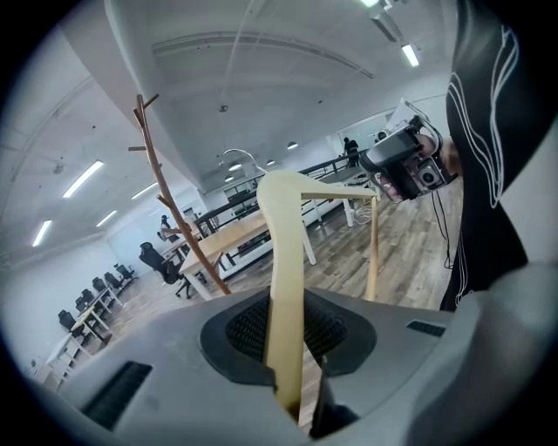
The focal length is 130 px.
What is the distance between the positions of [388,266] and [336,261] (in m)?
0.541

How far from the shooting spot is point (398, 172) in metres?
0.127

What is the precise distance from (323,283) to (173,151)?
281.1 centimetres

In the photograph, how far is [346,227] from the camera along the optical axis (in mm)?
1915

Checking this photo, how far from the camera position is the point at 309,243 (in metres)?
1.418

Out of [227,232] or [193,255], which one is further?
[227,232]

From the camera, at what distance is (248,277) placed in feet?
5.804

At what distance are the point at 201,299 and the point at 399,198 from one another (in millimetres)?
2365

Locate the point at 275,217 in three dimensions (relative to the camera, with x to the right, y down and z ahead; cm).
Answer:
(-0.4, -0.4, 11.3)

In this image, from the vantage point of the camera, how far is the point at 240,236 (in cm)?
106.5

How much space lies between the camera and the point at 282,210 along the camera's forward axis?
117 mm

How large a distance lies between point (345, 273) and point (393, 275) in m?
0.450

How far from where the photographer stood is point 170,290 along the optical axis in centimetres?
217.6

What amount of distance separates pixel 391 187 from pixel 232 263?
2144mm

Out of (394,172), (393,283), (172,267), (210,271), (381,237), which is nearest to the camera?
(394,172)

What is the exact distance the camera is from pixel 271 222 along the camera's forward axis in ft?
0.363

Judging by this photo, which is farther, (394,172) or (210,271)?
(210,271)

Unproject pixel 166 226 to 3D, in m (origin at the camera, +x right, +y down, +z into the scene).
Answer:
(-3.662, 0.120, 3.426)

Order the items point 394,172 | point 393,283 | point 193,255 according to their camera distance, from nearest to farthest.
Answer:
point 394,172
point 393,283
point 193,255

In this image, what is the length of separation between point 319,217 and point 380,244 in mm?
1230

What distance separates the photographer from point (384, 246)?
124.6 cm

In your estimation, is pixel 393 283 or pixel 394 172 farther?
pixel 393 283

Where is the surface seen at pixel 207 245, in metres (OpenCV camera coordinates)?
(-0.768, 0.240, 1.258)
